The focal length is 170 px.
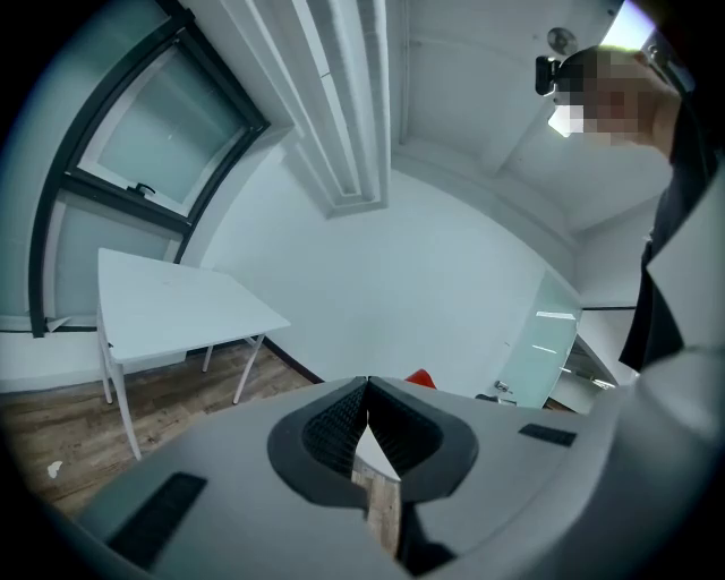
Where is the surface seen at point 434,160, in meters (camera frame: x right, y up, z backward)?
(0.873, 1.617, -1.733)

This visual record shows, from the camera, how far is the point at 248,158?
79.1cm

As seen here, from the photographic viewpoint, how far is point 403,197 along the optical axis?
1.661m

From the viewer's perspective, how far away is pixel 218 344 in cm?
117.5

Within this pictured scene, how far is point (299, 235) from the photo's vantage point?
150.2 cm

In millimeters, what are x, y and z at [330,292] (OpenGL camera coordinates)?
(-332, -24, -1659)

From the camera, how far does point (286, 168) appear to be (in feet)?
3.189

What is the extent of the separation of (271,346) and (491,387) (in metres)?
2.341

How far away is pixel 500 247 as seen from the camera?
1456mm

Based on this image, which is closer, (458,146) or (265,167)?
(265,167)

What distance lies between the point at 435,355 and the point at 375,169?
1764 mm

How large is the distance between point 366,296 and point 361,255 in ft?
1.323

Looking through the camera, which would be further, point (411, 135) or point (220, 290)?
point (411, 135)

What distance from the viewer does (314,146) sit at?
3.441ft

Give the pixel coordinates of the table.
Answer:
(170, 306)

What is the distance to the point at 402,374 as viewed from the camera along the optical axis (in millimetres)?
1496

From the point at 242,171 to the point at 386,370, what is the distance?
1.907m

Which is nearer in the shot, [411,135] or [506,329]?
[506,329]
